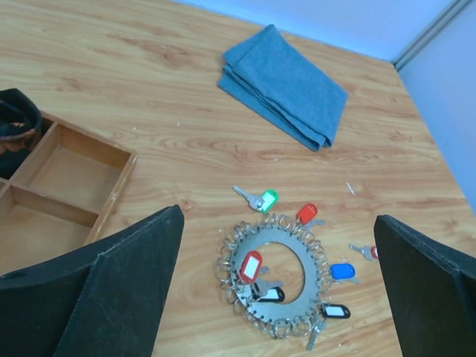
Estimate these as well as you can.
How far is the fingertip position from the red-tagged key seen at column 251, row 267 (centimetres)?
Estimated at 29.8 centimetres.
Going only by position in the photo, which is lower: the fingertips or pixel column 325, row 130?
The fingertips are lower in the photo.
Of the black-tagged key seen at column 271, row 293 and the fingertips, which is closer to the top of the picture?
The fingertips are nearer the top of the picture than the black-tagged key seen at column 271, row 293.
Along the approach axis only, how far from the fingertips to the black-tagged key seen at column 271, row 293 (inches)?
3.2 inches from the fingertips.
